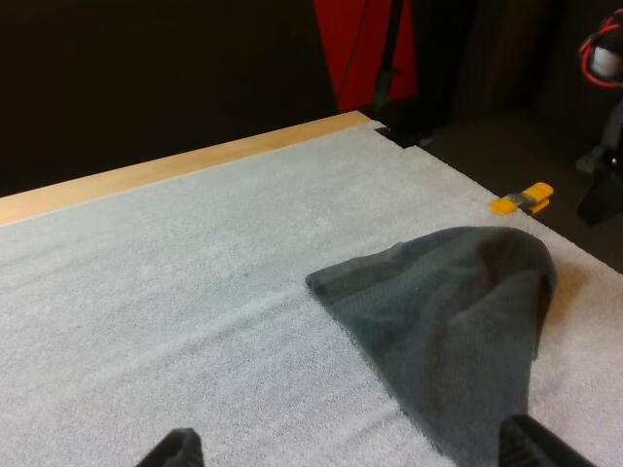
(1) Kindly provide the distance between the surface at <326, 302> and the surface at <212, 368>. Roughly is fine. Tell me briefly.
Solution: roughly 135 mm
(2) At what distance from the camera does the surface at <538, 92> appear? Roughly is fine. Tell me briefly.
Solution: 1388 mm or so.
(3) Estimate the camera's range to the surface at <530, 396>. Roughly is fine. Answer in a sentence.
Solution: I'd say 517 mm.
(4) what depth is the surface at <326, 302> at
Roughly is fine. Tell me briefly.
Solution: 584 mm.
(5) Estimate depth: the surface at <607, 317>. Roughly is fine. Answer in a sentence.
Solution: That's 616 mm.
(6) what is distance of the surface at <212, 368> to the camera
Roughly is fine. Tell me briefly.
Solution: Estimated at 502 mm.
